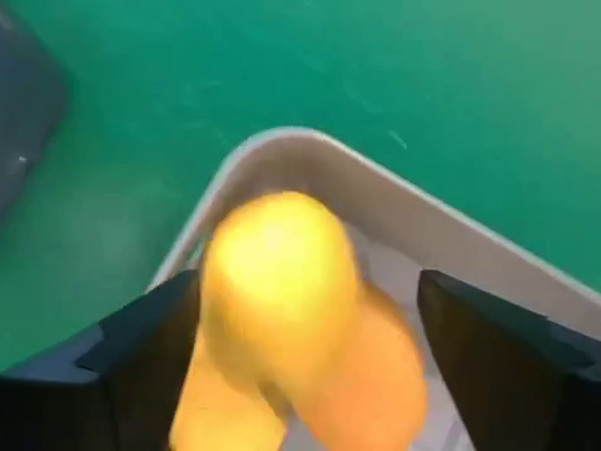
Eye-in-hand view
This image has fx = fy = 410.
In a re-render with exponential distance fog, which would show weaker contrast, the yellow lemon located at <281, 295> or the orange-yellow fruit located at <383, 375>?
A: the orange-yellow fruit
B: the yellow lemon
A: the orange-yellow fruit
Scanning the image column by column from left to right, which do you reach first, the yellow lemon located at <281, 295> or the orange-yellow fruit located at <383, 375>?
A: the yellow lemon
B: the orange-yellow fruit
A: the yellow lemon
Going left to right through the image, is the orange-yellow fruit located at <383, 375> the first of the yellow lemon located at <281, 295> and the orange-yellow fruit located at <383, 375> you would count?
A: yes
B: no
B: no
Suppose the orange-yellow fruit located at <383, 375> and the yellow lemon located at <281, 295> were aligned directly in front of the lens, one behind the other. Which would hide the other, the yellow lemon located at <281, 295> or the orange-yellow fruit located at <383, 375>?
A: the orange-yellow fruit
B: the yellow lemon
B: the yellow lemon
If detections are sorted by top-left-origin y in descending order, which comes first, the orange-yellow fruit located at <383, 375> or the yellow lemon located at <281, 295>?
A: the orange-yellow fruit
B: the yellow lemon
A: the orange-yellow fruit
